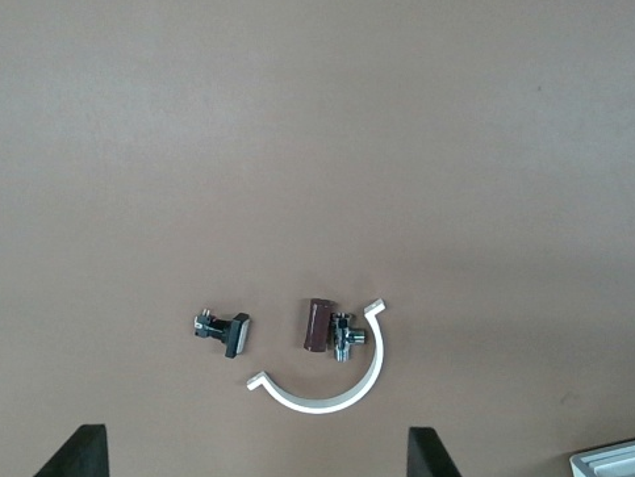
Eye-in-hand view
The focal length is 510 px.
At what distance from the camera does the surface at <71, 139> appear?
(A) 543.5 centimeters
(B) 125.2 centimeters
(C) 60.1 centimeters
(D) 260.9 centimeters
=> (C)
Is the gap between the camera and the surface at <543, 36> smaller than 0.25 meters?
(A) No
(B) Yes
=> (A)
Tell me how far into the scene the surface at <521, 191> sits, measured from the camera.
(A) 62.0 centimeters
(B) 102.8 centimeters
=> (A)
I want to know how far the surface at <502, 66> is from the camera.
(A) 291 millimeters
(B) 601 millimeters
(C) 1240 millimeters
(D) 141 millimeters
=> (B)
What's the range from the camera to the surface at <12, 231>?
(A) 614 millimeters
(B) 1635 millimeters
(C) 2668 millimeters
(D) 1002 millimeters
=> (A)
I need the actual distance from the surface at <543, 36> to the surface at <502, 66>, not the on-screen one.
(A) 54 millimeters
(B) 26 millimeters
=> (A)
